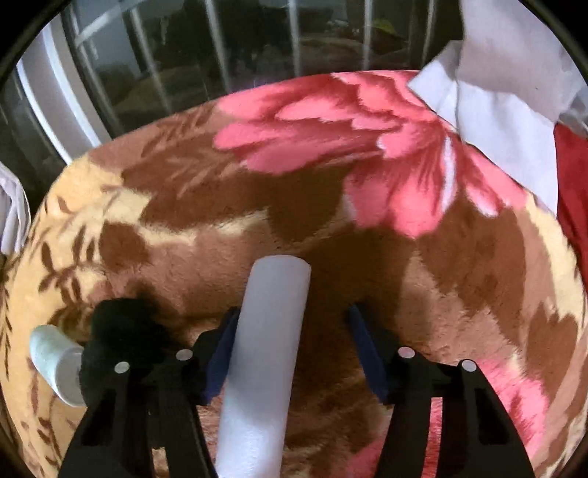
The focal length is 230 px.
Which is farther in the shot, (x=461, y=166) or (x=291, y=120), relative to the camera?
(x=291, y=120)

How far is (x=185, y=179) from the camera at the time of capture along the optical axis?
0.156 metres

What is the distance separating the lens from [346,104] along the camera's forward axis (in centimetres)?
17.3

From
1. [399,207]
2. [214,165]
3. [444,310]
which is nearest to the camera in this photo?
[444,310]

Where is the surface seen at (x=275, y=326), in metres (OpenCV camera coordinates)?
(-0.008, 0.028, 0.087)

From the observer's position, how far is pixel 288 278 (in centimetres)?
9.6

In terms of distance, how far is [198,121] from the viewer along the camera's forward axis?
0.187m

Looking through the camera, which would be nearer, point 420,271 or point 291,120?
point 420,271

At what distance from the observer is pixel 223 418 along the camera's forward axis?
0.072 metres

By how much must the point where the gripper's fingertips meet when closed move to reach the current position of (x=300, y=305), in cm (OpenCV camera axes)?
(0.1, -1.5, -3.3)

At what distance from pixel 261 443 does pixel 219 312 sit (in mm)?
73

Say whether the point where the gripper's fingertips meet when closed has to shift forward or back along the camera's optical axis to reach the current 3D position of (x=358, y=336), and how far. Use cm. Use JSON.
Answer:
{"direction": "back", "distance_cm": 3.5}

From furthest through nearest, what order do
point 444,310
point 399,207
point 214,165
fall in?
point 214,165
point 399,207
point 444,310

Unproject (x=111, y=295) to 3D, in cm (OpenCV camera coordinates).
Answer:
(-13.5, 3.0, 12.3)

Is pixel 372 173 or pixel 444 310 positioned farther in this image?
pixel 372 173

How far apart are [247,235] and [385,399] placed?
11.2 centimetres

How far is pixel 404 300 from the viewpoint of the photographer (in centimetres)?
11.1

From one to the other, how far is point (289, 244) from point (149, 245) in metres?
0.100

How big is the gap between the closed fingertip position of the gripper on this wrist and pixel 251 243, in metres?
0.051

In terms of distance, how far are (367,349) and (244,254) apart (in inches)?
3.31

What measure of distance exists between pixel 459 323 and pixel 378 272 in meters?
0.060

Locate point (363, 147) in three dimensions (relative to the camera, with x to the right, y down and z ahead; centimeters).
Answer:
(5.1, -8.1, 15.1)

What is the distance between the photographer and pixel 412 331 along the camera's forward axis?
104mm

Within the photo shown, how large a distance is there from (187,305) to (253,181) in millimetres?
91

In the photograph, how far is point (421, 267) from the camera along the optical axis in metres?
0.117

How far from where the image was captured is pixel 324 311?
0.113m

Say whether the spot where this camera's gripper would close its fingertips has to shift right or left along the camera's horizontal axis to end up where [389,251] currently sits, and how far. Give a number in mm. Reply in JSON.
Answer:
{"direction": "right", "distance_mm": 52}
